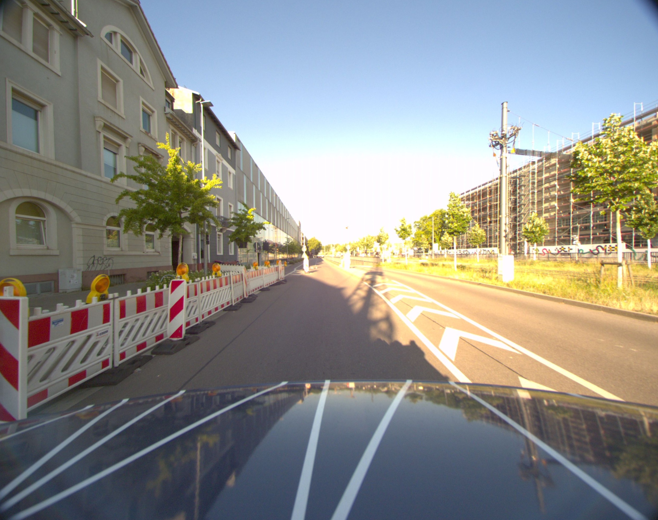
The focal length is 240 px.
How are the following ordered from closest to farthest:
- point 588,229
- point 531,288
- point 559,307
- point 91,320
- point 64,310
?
1. point 91,320
2. point 559,307
3. point 64,310
4. point 531,288
5. point 588,229

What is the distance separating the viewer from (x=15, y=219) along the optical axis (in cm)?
843

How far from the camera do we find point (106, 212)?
11.6 metres

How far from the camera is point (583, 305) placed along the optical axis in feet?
21.7

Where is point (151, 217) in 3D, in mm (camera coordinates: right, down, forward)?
(-7432, -1762, 10060)

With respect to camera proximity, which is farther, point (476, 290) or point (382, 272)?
point (382, 272)

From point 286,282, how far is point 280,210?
53191mm

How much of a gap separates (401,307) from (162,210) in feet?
36.4

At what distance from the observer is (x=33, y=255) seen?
344 inches

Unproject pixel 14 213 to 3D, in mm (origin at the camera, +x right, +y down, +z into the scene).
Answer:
(-10839, -1608, 8265)

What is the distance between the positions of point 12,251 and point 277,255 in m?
51.4

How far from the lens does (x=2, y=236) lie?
26.0 feet

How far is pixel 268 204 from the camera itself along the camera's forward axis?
50215 mm

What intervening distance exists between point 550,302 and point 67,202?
58.6 feet

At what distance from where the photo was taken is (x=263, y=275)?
38.1 feet

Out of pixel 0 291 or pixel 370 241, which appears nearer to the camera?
pixel 0 291

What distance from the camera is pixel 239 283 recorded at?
8261 mm

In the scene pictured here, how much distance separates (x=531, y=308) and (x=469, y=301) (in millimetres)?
1628

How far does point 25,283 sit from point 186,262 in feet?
36.2

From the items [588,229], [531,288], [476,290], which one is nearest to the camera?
[531,288]

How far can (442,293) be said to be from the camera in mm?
10019

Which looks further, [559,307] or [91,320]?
[559,307]

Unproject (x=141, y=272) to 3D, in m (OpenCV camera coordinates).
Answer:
(-10.81, 0.69, 13.90)
